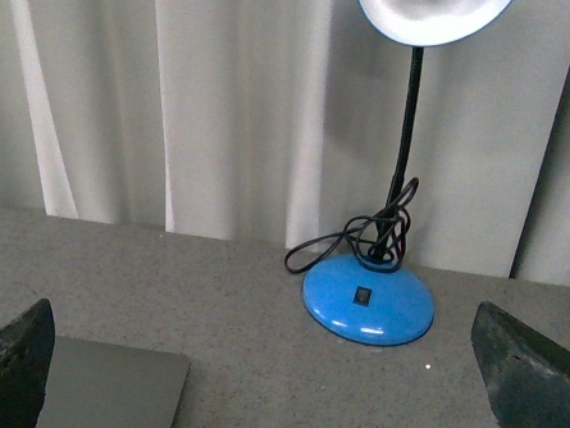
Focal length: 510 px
I want to know the distance between the gripper fingertips and the laptop at (x=115, y=400). Give it in cm.
37.5 cm.
